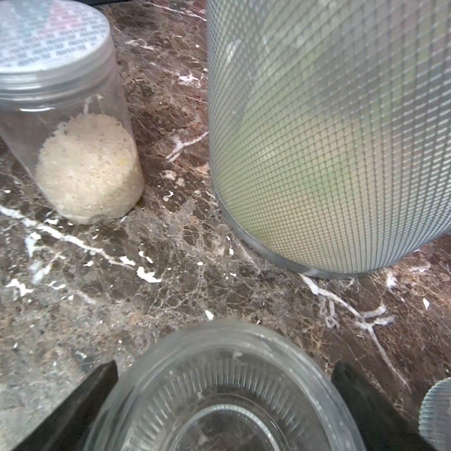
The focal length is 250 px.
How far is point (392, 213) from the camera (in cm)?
13.7
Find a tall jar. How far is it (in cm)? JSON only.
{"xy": [30, 52], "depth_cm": 12.3}
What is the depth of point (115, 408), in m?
0.070
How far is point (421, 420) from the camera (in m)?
0.166
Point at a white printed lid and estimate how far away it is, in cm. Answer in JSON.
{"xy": [5, 36], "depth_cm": 12.9}
